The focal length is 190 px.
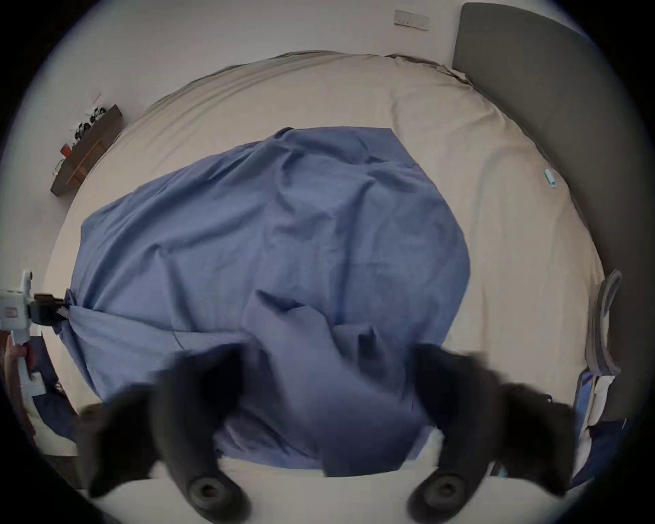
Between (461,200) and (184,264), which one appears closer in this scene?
(184,264)

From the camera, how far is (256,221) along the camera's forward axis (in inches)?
6.17

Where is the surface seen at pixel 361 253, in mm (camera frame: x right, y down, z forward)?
(24, -6, 138)

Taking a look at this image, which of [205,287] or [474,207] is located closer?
[205,287]

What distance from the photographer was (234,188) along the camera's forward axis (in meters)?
0.166

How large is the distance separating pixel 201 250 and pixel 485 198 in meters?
0.312

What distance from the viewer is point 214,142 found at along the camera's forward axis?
0.241m

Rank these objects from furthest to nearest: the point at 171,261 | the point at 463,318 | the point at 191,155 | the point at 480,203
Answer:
1. the point at 191,155
2. the point at 480,203
3. the point at 171,261
4. the point at 463,318

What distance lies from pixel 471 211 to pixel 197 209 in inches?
11.28

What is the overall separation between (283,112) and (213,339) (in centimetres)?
35.0

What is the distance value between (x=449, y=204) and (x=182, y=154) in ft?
1.335

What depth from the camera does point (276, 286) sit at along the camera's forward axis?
134 mm

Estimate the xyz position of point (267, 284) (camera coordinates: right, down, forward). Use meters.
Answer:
(-0.043, 0.015, 0.134)

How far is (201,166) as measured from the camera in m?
0.163

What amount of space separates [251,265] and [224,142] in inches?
9.16

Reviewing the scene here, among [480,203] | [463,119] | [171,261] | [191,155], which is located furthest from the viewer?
[463,119]

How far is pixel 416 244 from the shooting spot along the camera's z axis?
13.7cm

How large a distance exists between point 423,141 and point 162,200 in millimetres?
339

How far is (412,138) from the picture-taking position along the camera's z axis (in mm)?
217

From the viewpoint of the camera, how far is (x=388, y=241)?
13.9cm

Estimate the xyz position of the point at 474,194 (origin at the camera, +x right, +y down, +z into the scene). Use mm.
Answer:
(171, -80, 176)

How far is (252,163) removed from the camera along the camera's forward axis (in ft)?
0.534

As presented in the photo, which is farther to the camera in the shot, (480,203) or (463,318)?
(480,203)
